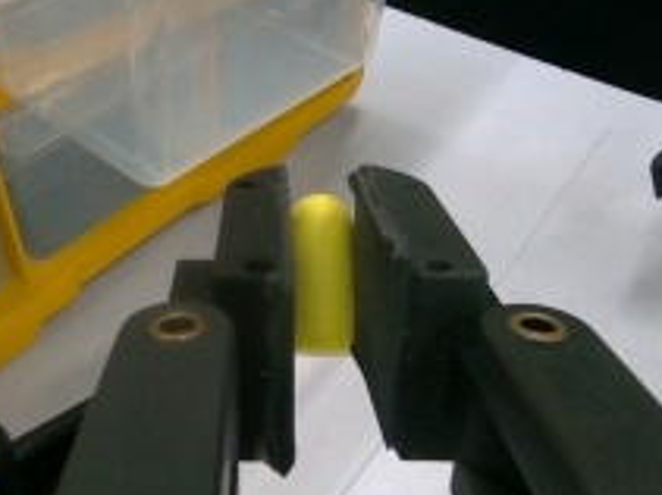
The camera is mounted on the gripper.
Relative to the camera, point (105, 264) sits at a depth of 32 centimeters.
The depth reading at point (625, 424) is 7 centimeters.
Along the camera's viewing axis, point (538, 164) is 44 centimeters out.
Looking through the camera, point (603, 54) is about 125 centimeters away.
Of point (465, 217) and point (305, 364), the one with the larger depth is point (465, 217).
